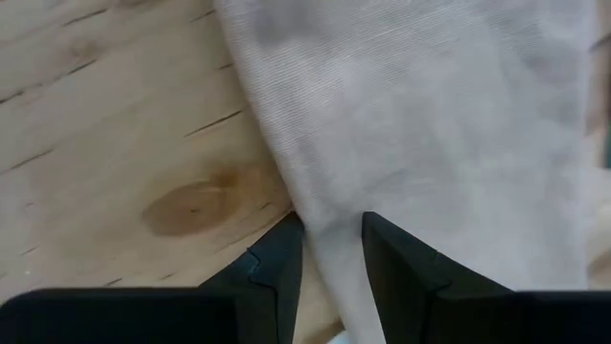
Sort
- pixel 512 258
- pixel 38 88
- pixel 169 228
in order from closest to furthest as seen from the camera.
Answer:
pixel 38 88, pixel 169 228, pixel 512 258

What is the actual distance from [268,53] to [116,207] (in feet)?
0.207

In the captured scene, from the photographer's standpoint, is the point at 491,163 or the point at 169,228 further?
the point at 491,163

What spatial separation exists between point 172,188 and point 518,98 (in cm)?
13.2

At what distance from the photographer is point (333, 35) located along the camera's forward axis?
92 mm

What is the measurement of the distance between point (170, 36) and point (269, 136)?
37 mm

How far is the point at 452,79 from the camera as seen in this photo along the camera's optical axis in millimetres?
109

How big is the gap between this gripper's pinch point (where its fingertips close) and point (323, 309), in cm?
4.2

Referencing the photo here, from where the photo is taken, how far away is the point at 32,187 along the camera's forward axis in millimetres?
82

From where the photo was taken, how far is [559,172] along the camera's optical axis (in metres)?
0.138

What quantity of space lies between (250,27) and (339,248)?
7.9 centimetres

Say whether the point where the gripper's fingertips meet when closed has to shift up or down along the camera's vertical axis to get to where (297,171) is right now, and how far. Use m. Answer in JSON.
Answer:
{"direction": "up", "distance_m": 0.020}

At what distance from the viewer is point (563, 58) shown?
120 mm

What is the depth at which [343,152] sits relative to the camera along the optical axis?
0.103 m

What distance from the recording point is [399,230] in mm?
88

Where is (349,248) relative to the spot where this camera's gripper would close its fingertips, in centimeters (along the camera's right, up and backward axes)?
(0.6, -0.9, -0.6)

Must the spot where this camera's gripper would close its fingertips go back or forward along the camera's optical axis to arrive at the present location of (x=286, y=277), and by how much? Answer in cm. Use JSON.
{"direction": "back", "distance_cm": 3.6}

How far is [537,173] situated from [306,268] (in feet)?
0.358

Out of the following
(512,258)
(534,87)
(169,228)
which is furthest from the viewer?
(512,258)

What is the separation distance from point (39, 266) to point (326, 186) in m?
0.088

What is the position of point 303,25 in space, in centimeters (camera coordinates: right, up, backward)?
(-0.1, 4.3, -8.8)

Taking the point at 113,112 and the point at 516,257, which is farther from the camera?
the point at 516,257

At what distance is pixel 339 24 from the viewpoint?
0.091m

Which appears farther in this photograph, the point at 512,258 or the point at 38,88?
the point at 512,258

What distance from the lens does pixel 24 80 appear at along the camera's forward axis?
2.93 inches

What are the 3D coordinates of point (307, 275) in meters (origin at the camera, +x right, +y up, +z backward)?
(0.000, -0.039, -0.120)

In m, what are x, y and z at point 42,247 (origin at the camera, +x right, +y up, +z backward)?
(-0.076, -0.021, -0.088)
